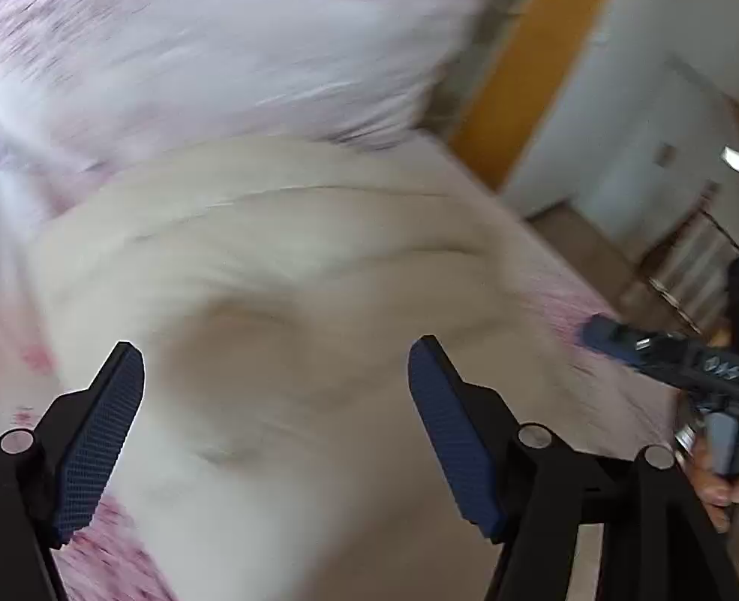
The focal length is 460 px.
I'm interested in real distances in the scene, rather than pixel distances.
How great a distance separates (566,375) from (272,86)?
1.270 feet

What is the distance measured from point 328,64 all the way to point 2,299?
31.3 cm

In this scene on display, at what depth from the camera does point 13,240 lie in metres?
0.211

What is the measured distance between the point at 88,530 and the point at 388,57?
428 millimetres

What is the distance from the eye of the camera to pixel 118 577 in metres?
0.130

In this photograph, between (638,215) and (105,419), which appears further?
(638,215)

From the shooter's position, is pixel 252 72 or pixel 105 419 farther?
pixel 252 72

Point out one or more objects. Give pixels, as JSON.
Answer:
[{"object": "beige garment", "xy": [295, 325]}]

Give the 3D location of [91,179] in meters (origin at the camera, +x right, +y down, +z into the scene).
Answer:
(-0.193, -0.081, 0.274)

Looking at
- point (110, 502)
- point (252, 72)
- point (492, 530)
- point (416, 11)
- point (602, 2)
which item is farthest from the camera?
point (602, 2)

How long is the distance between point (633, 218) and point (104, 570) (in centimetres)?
381.1

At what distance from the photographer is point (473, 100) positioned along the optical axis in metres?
1.645

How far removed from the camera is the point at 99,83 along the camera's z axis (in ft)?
0.830

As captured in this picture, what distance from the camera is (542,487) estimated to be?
0.072 meters

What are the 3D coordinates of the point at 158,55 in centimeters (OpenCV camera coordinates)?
(-14.4, -17.0, 26.6)

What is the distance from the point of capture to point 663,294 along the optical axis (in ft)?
9.654

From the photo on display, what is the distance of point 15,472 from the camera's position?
0.188 feet

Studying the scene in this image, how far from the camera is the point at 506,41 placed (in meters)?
1.475
